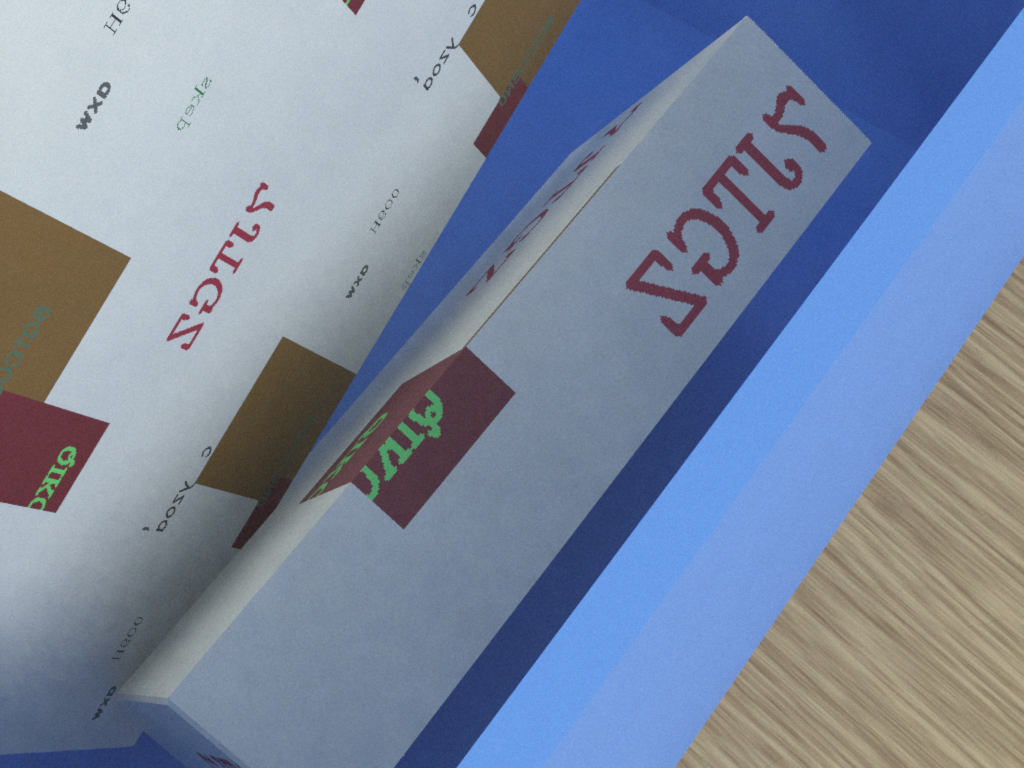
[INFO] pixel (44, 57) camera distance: 197mm
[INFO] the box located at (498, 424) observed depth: 270mm
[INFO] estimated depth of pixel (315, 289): 287mm
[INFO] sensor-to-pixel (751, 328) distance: 380mm
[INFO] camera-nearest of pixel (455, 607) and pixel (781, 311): pixel (455, 607)
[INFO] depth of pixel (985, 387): 375mm
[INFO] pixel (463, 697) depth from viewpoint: 338mm
